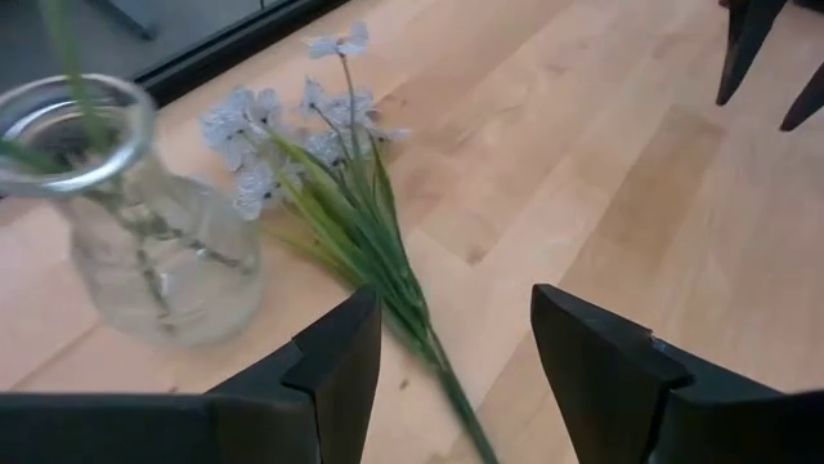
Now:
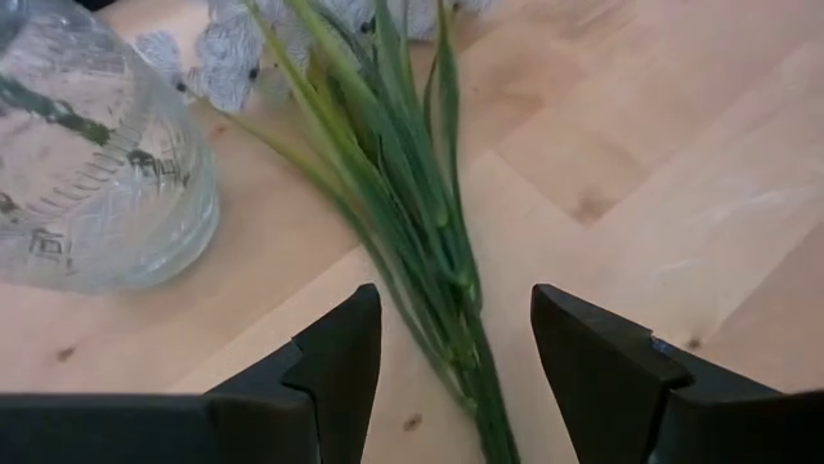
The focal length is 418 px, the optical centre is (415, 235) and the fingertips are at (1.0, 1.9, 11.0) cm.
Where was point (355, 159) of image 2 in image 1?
[344, 242]
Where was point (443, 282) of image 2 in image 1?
[410, 306]
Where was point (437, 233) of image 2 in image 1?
[402, 282]
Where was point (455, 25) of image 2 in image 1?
[382, 150]
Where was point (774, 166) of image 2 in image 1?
[561, 221]
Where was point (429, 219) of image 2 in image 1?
[397, 274]
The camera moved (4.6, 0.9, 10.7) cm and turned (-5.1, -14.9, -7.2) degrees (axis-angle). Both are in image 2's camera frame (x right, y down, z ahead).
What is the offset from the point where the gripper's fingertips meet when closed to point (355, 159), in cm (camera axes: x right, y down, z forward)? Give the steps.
In image 1: (344, 242)
Lens distortion: small
With the camera's turn undone = (344, 242) rotated by (5.1, 14.9, 7.2) degrees = (455, 203)
Parallax in x = 455 - 355 = 100 px
Pixels from centre = 455 - 415 = 40 px
Depth = (focal length * move right - pixels from centre * move ahead) / parallax = (418 * 4.6 - 40 * 10.7) / 100 = (1922.8 - 428) / 100 = 1494.8 / 100 = 14.9 cm
Right of the camera = (x - centre x) * depth / focal length = (355 - 415) * 14.9 / 418 = -2.1 cm
Down from the camera = (y - centre y) * depth / focal length = (159 - 235) * 14.9 / 418 = -2.7 cm
From the fingertips = (right, down, depth) - fingertips = (-2.1, -2.7, 14.9) - (1.0, 1.9, 11.0) = (-3.1, -4.6, 3.9) cm
Would the fingertips close on that exact spot? no
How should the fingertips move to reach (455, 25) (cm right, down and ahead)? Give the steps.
In image 1: (382, 150)
Lens distortion: small
With the camera's turn undone = (382, 150) rotated by (5.1, 14.9, 7.2) degrees = (506, 112)
Parallax in y = 112 - 25 = 87 px
Pixels from centre = 112 - 235 = -123 px
Depth = (focal length * move down - pixels from centre * move ahead) / parallax = (418 * 0.9 - (-123) * 10.7) / 87 = (376.2 - (-1316.1)) / 87 = 1692.3 / 87 = 19.5 cm
Right of the camera = (x - centre x) * depth / focal length = (455 - 415) * 19.5 / 418 = 1.9 cm
Down from the camera = (y - centre y) * depth / focal length = (25 - 235) * 19.5 / 418 = -9.8 cm
From the fingertips = (right, down, depth) - fingertips = (1.9, -9.8, 19.5) - (1.0, 1.9, 11.0) = (0.9, -11.7, 8.5) cm
Would the fingertips close on that exact spot? no
